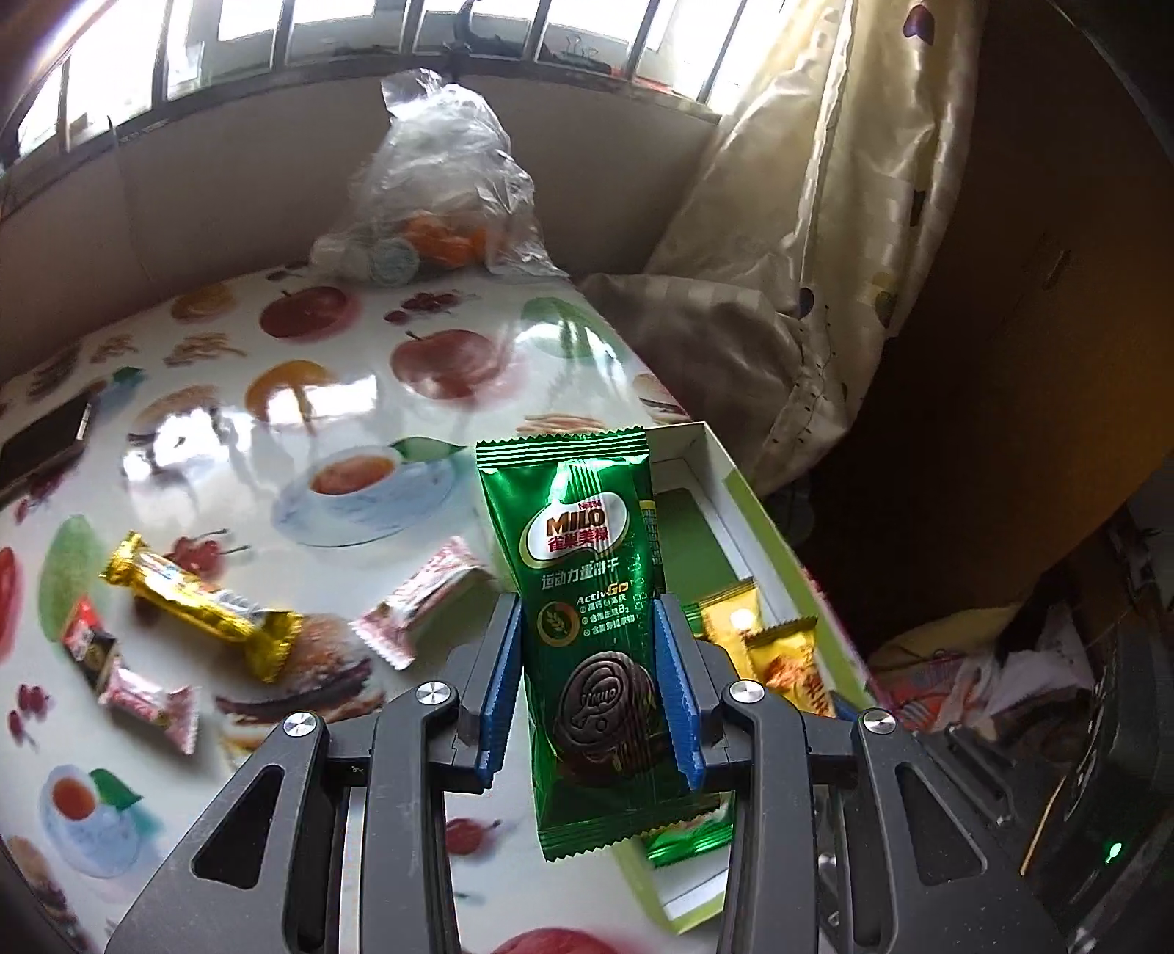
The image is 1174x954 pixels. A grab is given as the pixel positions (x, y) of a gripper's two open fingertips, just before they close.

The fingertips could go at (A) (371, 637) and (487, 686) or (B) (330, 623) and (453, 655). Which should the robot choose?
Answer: B

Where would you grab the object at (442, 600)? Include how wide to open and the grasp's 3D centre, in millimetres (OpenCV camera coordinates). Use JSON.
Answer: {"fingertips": [[397, 571], [461, 629]], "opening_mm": 44, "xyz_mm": [-75, 51, 204]}

